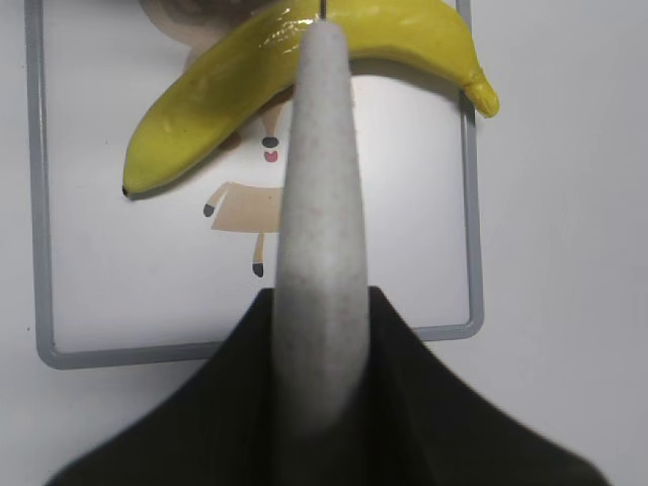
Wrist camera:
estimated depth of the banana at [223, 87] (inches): 8.5
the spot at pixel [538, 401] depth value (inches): 10.6
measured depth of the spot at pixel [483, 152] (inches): 10.5
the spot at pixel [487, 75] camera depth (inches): 10.5
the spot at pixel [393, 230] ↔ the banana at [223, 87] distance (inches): 4.3
